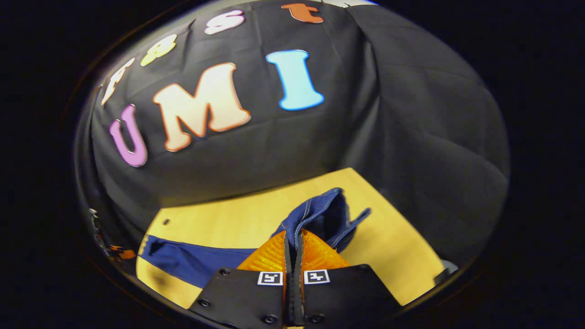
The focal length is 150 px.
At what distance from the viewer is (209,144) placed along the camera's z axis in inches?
18.95

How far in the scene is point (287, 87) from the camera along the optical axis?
1.507ft

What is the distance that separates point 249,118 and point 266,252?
49.7 centimetres

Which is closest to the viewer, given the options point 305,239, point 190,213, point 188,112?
point 305,239

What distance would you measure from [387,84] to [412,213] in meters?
0.766

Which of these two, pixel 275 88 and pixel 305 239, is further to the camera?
pixel 275 88

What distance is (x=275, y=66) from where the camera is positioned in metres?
0.409

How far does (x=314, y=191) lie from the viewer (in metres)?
0.572

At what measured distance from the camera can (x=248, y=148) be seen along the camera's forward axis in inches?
20.91

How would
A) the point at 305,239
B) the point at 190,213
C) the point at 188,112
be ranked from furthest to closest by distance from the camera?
1. the point at 190,213
2. the point at 188,112
3. the point at 305,239

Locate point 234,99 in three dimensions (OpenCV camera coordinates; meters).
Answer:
(-0.206, -0.278, 0.439)

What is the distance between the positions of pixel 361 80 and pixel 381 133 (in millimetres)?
314

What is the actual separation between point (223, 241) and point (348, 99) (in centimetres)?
76.8

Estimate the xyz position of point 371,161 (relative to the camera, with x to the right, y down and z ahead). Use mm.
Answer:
(415, -44, 694)

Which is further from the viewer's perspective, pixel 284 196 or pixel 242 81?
pixel 284 196

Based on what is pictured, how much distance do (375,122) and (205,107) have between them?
2.450ft

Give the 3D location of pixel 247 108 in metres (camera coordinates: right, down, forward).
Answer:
(-0.162, -0.242, 0.465)

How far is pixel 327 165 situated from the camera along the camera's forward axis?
0.653 meters

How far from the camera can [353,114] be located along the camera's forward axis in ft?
1.863

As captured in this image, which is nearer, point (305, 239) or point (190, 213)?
point (305, 239)

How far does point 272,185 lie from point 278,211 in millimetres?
165

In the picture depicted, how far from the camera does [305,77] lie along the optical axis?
44.6 cm

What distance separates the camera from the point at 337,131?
0.585 meters
